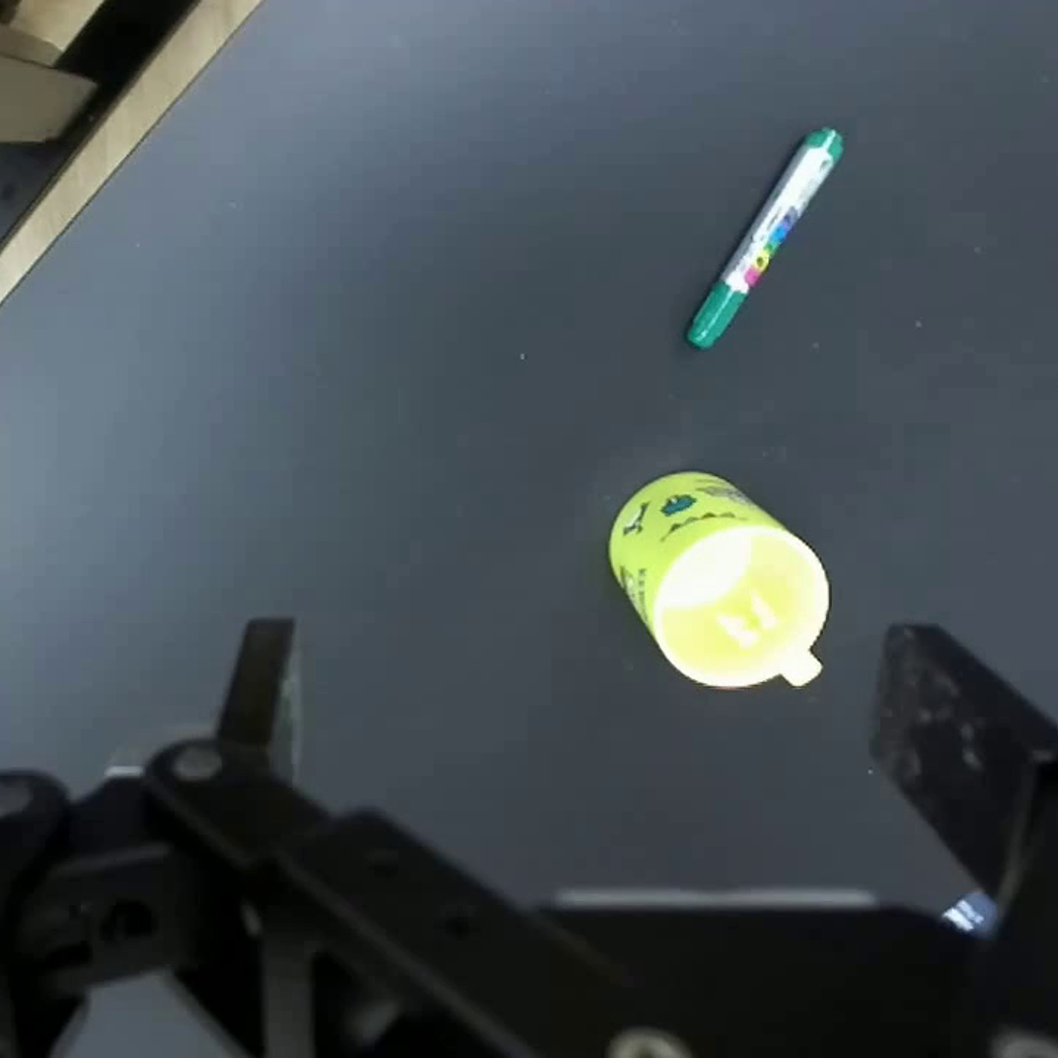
To pick up the yellow-green cup, how wide is it across?
Probably around 86 millimeters.
What's the end-to-end length of the yellow-green cup?
Roughly 134 millimeters.
Camera distance of the marker?
534 millimeters, roughly.
How far away does the yellow-green cup sit from the point where this was shot?
Depth: 601 millimeters.
